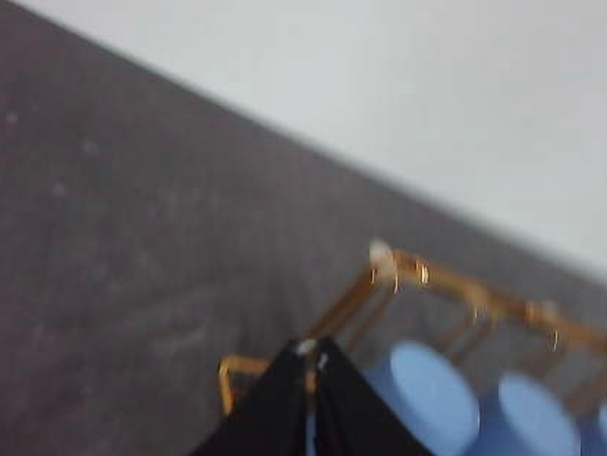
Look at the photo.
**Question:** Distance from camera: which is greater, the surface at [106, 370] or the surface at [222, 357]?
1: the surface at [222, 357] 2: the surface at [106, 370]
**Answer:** 1

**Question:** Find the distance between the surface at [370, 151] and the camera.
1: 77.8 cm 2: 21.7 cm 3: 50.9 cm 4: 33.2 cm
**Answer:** 1

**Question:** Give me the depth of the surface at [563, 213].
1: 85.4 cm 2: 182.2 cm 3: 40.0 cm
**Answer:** 1

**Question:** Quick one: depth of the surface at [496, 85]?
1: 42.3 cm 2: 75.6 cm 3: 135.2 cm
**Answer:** 2

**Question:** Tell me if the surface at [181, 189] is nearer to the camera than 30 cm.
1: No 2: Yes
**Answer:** 1

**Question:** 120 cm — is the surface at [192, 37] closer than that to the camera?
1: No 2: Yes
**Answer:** 2

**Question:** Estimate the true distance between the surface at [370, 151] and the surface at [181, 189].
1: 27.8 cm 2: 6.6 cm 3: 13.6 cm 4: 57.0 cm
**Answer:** 1

